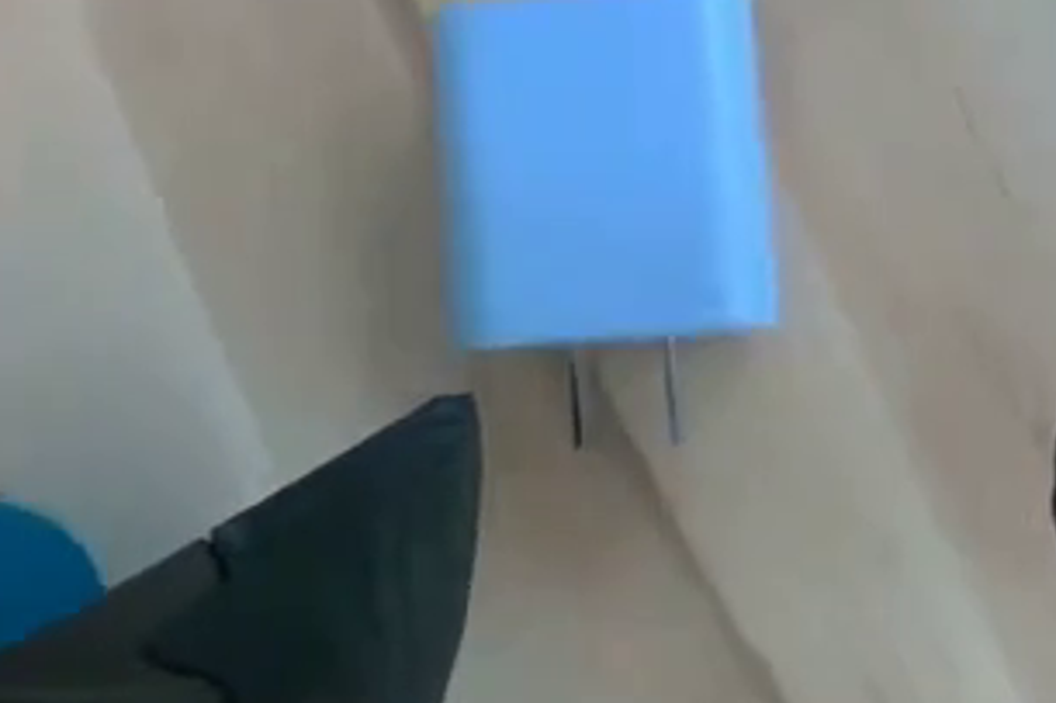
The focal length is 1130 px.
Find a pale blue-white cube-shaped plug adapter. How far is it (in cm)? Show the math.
Position in the image: (600, 126)
Edge pixels: (447, 225), (768, 201)
Apparent size = sqrt((768 - 447)**2 + (225 - 201)**2) = 322 px
True size ~ 4.0 cm
Depth = focal length * true size / apparent size = 1130 * 4.0 / 322 = 14.0 cm
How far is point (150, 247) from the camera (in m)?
0.177
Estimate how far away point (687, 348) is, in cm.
16.6
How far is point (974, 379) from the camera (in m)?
0.161
